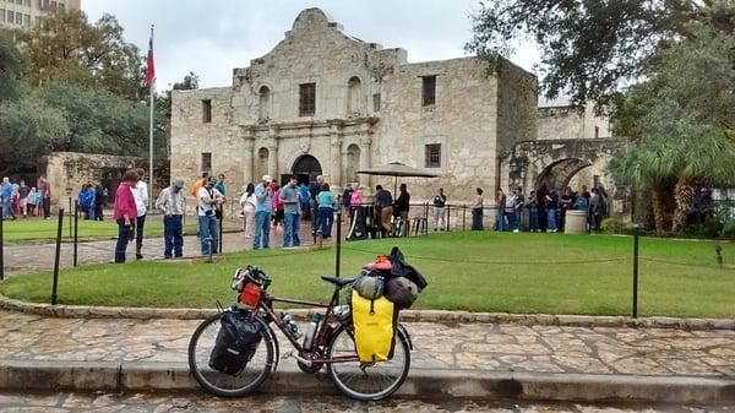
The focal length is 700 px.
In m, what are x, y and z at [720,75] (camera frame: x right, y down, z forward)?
(6.87, -2.55, 13.70)

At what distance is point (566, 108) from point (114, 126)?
24201mm

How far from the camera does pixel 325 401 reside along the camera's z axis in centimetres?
534

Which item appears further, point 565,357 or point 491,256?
point 491,256

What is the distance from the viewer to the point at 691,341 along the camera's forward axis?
6957 millimetres

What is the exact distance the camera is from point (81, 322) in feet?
24.0

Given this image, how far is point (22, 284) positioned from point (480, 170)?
18.6 metres

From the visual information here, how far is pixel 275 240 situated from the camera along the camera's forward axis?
17.6 meters

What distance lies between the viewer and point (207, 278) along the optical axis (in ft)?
31.6

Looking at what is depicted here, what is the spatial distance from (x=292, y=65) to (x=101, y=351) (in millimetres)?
24261

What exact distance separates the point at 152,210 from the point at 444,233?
15786 millimetres

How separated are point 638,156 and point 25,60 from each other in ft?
89.3

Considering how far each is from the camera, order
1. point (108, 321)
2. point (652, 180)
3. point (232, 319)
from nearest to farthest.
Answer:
point (232, 319)
point (108, 321)
point (652, 180)

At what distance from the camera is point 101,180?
3297 centimetres

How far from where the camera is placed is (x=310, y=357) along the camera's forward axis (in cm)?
539

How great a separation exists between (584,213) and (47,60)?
37844mm

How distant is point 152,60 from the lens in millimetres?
29453

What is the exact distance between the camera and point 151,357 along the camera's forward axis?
5926 mm

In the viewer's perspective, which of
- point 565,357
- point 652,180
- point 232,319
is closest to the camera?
point 232,319

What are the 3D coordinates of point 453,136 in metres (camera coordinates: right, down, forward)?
(3.17, -2.57, 25.89)

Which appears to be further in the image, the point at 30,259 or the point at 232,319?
the point at 30,259

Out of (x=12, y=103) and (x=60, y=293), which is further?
(x=12, y=103)

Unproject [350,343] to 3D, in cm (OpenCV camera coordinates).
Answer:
(-13, 106, 542)
